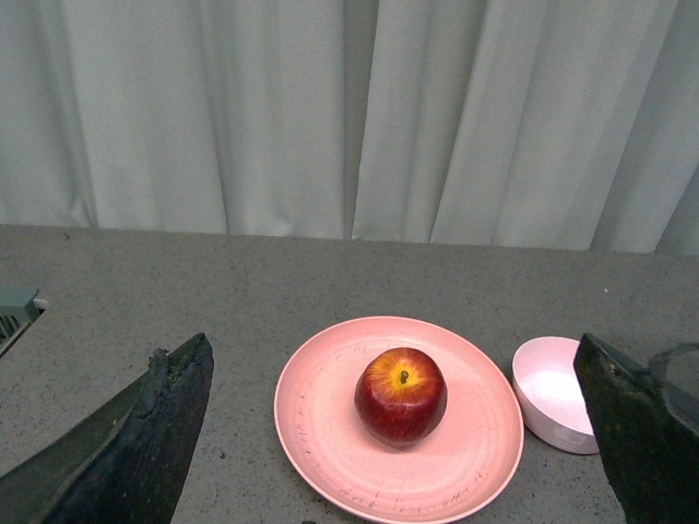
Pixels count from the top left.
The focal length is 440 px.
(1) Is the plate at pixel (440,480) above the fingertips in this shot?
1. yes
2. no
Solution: 2.
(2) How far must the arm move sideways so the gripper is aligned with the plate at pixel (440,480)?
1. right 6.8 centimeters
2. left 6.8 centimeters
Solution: 1.
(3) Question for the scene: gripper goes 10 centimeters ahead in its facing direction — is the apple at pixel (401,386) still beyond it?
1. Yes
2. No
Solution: 1.
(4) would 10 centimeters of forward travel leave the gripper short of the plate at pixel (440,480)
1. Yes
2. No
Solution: 1.
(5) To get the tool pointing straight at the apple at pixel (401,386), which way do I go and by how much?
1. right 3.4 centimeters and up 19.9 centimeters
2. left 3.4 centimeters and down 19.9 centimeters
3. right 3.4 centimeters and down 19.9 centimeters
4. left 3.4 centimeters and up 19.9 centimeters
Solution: 3.
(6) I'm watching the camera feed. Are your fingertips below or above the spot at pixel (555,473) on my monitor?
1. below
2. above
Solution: 2.
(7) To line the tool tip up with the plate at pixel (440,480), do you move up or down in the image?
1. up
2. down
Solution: 2.
